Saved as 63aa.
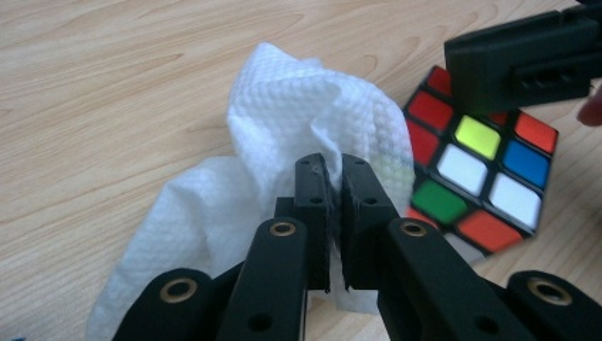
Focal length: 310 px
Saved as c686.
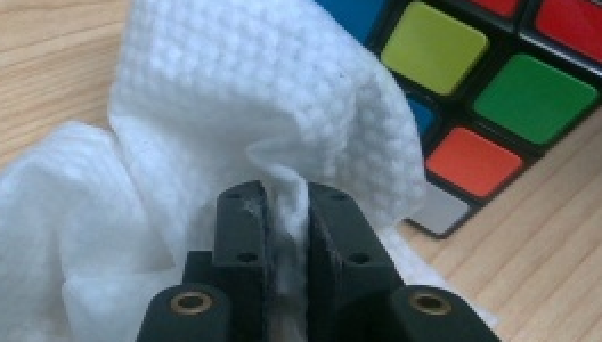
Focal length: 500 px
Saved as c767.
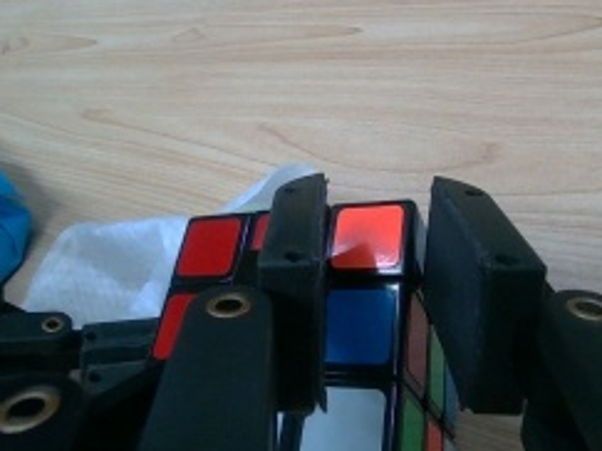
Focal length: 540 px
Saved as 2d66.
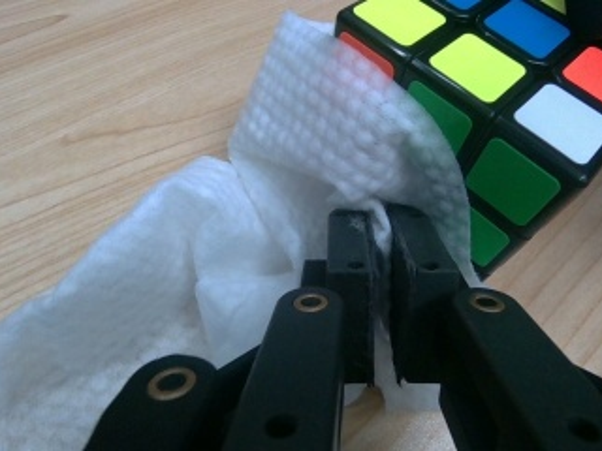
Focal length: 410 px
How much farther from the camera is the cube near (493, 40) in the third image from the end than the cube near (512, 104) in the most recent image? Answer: 2.4 centimetres
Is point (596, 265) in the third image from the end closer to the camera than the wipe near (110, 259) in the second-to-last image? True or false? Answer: true
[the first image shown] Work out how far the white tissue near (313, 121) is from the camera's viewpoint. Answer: 8.9 centimetres
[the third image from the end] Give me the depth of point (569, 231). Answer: 14.2 centimetres
